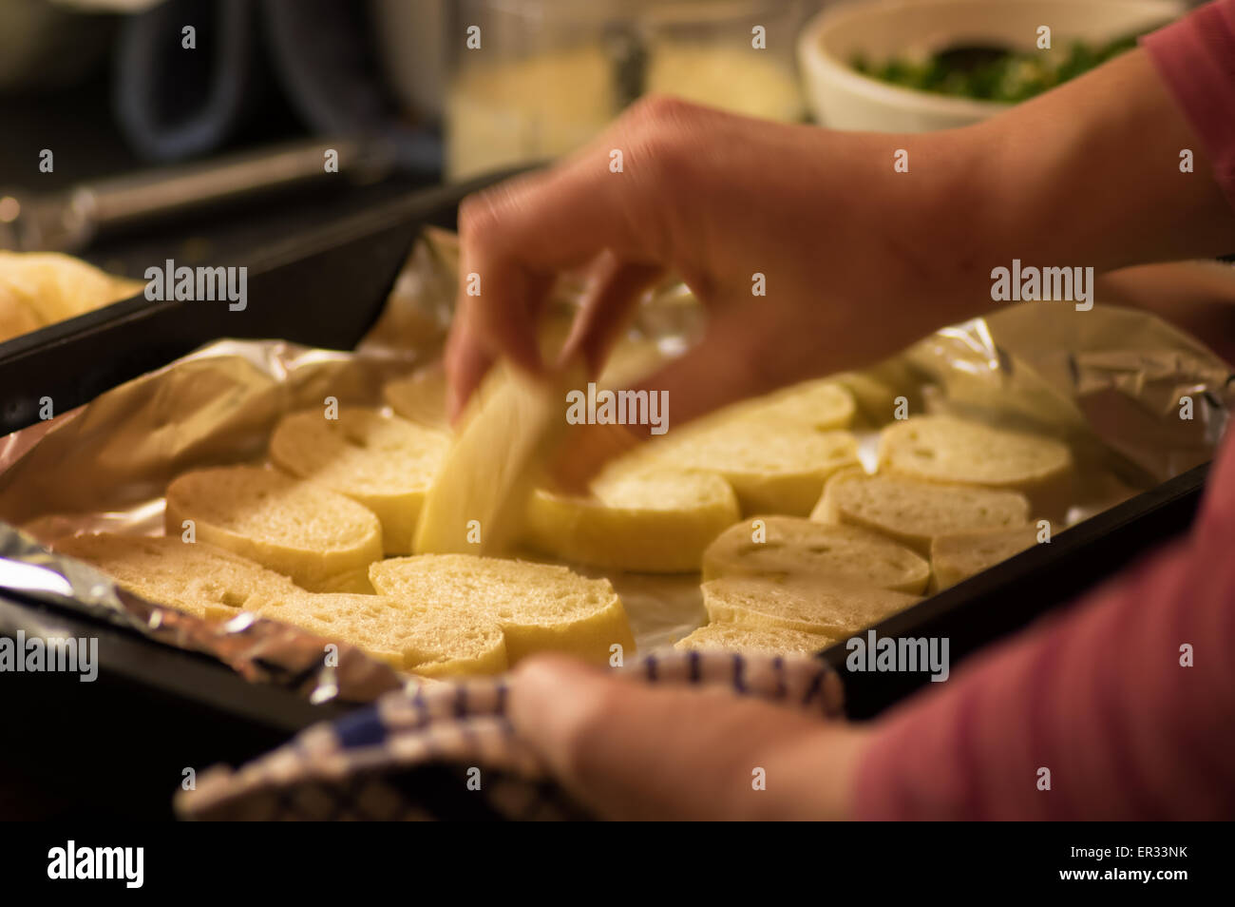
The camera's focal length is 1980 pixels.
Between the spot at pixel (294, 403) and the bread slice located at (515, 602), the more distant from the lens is the spot at pixel (294, 403).
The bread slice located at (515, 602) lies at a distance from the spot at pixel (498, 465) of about 0.038 meters.
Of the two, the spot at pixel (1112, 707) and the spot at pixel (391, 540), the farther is the spot at pixel (391, 540).
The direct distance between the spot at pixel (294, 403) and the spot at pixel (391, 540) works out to 0.063 meters.
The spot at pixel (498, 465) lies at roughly 0.539 meters from the camera.
